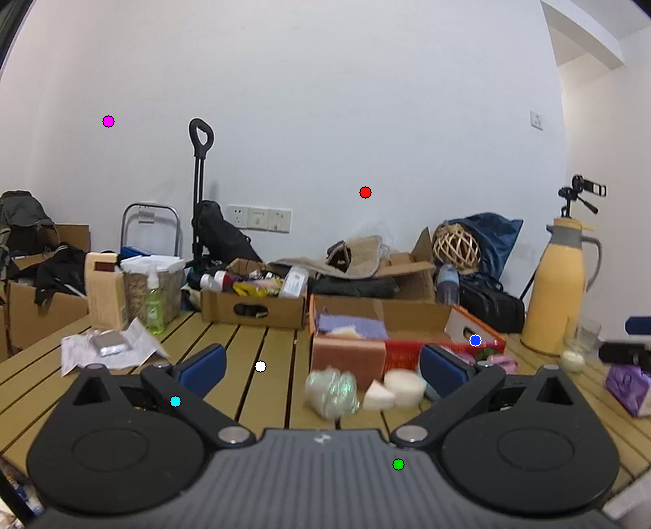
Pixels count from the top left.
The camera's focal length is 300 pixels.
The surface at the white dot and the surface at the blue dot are 40 centimeters apart.
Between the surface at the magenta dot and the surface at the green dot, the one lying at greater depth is the surface at the magenta dot.
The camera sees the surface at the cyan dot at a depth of 7 centimeters.
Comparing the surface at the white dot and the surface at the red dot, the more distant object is the surface at the red dot.
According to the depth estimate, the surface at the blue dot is 52 centimeters from the camera.
